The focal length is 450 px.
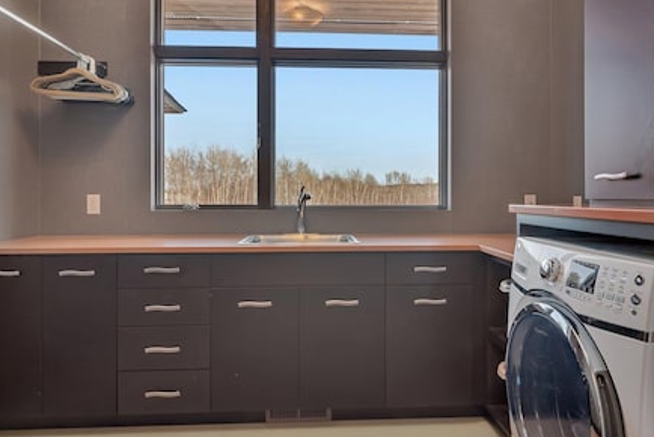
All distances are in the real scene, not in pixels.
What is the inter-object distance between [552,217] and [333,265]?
3.50 ft

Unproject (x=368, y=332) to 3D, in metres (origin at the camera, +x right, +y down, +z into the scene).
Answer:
(0.20, 0.55, 2.21)

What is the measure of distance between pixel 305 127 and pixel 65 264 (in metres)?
1.51

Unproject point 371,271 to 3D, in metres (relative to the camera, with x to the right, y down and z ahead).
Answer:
(0.22, 0.26, 2.21)

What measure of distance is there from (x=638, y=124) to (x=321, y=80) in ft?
6.11

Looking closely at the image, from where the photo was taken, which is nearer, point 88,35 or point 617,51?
point 617,51

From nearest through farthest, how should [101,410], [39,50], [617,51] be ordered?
[617,51] → [101,410] → [39,50]

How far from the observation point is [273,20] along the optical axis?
8.97 feet

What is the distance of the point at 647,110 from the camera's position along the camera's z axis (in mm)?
1275

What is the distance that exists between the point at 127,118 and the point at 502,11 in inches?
93.7

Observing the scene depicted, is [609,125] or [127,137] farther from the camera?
[127,137]

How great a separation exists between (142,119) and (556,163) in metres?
2.53

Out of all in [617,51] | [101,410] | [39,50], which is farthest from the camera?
[39,50]

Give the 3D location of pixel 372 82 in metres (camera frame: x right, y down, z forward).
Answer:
(0.29, -0.87, 2.82)

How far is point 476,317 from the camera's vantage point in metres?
2.23

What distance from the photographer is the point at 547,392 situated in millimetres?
1278

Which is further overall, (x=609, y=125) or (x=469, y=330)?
(x=469, y=330)

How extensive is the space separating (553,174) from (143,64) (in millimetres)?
2580

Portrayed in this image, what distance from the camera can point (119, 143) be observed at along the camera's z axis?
2672mm

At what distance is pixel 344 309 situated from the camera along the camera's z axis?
2.20m

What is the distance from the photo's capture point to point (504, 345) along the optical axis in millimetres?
2135

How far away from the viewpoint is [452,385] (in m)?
2.23

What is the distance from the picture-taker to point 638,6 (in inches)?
51.0
